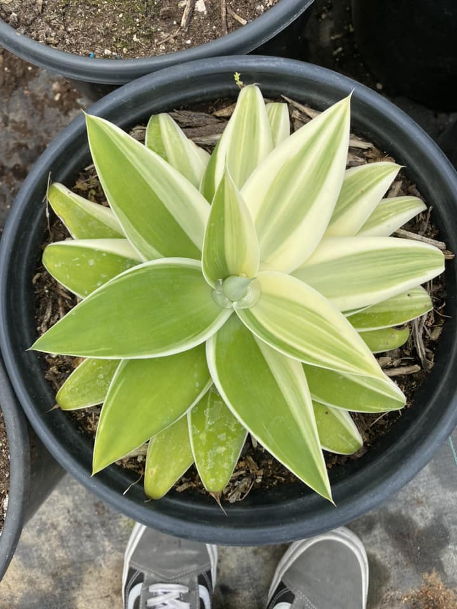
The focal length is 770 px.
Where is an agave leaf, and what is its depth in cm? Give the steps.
Pixel: (140, 315)
Opposite edges: (32, 347), (211, 294)
Span in the image = sqrt((211 - 32)^2 + (347 - 294)^2) = 187 px
Actual span: about 12.7 cm
Distance from the camera = focal length * actual span / span in the image = 770 * 12.7 / 187 = 52.3 cm
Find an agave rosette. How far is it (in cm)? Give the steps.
Pixel: (233, 294)
Opposite edges: (93, 469), (347, 98)
Span in the image = sqrt((347 - 93)^2 + (469 - 98)^2) = 450 px
Actual span: about 31.9 cm
Distance from the camera = focal length * actual span / span in the image = 770 * 31.9 / 450 = 54.6 cm
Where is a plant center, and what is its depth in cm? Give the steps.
Pixel: (237, 292)
Opposite edges: (212, 294), (259, 290)
Span in the image = sqrt((259 - 212)^2 + (294 - 290)^2) = 47 px
Actual span: about 3.2 cm
Distance from the camera = focal length * actual span / span in the image = 770 * 3.2 / 47 = 52.4 cm
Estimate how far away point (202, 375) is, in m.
0.565
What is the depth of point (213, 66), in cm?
64.9
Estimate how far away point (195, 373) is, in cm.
56.3
